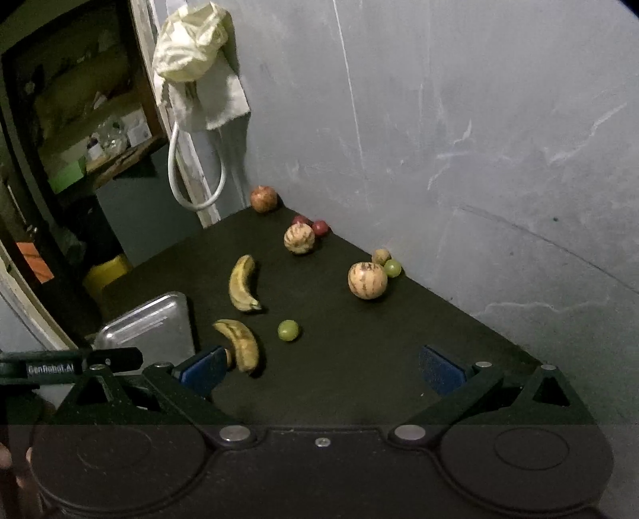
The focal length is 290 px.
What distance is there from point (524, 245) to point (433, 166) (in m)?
0.133

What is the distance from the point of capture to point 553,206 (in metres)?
0.207

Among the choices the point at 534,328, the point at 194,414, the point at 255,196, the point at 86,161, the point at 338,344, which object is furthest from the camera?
the point at 86,161

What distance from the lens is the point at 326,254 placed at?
52.1 centimetres

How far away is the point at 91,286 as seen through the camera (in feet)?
4.816

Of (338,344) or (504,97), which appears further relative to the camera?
(338,344)

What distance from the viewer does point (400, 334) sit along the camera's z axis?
36.6 centimetres

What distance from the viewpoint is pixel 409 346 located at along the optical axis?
1.146ft

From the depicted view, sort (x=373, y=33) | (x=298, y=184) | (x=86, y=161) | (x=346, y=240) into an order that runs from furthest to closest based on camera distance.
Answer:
(x=86, y=161), (x=298, y=184), (x=346, y=240), (x=373, y=33)

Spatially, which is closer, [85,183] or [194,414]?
[194,414]

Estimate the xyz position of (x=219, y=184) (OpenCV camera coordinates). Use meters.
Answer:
(-0.340, -0.295, 0.906)

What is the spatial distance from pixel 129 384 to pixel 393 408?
279 mm

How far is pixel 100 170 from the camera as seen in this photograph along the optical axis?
5.107ft

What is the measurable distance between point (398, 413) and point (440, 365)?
0.212 m

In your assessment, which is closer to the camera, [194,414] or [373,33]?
[194,414]

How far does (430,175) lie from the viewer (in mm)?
318

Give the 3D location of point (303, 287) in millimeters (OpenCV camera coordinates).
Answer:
(-30, 20, 466)

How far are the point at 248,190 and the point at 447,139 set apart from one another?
708 mm

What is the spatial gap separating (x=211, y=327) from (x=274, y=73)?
0.447 metres

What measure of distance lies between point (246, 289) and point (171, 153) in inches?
19.48

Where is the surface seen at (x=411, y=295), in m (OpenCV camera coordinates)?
(0.125, 0.030, 0.412)

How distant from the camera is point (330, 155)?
456 millimetres

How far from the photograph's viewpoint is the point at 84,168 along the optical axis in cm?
145.0
